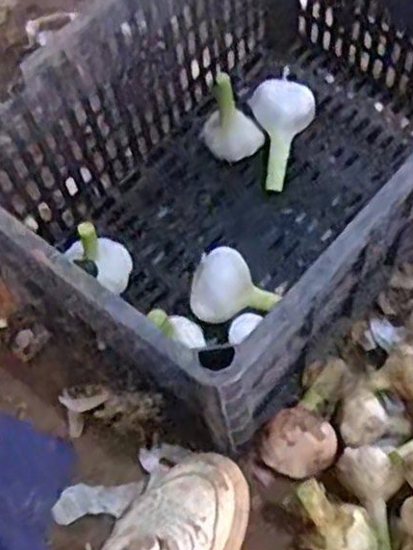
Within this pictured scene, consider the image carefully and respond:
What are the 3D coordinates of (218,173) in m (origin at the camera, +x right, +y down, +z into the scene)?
(0.013, -0.107, 0.788)

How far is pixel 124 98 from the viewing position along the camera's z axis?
72.4 cm

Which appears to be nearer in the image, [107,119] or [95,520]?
[95,520]

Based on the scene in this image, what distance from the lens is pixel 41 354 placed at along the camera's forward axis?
0.719m

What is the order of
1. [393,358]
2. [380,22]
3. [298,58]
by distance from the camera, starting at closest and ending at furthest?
[393,358], [380,22], [298,58]

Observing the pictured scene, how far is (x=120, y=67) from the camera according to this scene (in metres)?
0.691

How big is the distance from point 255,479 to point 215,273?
186mm

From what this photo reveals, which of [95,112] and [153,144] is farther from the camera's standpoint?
[153,144]

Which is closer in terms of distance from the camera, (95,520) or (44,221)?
(95,520)

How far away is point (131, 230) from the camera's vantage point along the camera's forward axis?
2.529ft

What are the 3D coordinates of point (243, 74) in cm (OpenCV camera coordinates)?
(4.2, -23.1, 86.0)

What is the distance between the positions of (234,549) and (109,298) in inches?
8.42

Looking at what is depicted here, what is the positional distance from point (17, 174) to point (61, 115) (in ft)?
0.210

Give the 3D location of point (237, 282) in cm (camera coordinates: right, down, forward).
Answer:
(2.8, 0.7, 66.5)

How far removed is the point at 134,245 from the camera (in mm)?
758

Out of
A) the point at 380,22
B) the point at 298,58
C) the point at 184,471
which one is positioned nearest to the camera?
the point at 184,471

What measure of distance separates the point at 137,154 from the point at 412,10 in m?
0.311

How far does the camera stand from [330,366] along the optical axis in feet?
2.230

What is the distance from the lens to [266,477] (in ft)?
2.128

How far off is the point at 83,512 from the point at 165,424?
10.6 cm

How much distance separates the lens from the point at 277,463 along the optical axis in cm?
62.0

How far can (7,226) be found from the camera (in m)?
0.535

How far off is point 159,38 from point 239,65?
6.49 inches
